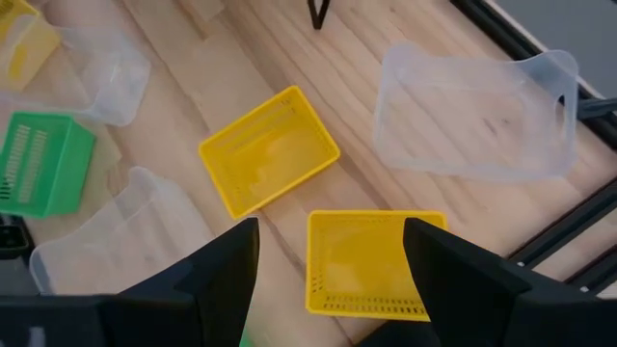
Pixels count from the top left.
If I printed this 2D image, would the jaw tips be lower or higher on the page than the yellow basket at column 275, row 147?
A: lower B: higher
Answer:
A
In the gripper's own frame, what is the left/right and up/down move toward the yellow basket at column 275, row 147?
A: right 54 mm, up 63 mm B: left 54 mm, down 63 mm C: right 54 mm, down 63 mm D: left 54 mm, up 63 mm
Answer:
B
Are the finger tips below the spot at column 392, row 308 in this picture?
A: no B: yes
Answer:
A
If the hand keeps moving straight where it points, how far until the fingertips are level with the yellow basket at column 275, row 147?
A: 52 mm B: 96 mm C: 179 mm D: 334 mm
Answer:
D
